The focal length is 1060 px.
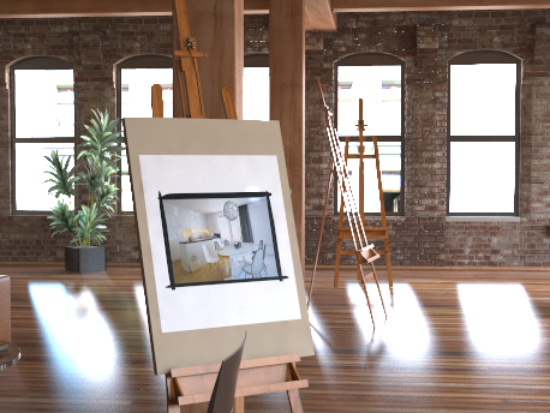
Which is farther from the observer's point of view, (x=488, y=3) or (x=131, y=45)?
(x=131, y=45)

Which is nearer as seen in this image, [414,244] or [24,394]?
[24,394]

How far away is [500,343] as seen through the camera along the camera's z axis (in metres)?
8.21

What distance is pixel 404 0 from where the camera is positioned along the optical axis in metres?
12.0

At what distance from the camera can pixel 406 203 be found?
14.0 meters

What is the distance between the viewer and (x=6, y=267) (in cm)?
1411

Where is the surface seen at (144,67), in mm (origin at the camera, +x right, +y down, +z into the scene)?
(-1765, -1876, 14380)

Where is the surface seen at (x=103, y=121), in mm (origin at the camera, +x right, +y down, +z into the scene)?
(-2181, -1078, 13517)

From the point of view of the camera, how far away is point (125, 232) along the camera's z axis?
14323mm

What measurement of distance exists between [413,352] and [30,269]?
288 inches

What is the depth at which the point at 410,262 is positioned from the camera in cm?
1397

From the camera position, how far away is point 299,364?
735 cm

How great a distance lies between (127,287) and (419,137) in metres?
4.46

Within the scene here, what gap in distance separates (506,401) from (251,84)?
8.66m

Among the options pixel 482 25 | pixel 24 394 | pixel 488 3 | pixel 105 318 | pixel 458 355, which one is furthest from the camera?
pixel 482 25

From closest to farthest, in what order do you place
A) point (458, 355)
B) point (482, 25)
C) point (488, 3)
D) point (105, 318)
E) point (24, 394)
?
point (24, 394) < point (458, 355) < point (105, 318) < point (488, 3) < point (482, 25)

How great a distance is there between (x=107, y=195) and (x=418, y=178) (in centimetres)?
404

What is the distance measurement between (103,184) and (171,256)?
9923mm

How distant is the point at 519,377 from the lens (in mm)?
6926

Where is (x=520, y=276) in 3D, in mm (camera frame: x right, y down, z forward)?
(2990, 858, 13040)

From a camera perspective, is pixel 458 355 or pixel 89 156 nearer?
pixel 458 355

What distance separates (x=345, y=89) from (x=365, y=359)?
7.13 meters

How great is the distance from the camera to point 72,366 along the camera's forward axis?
723 cm
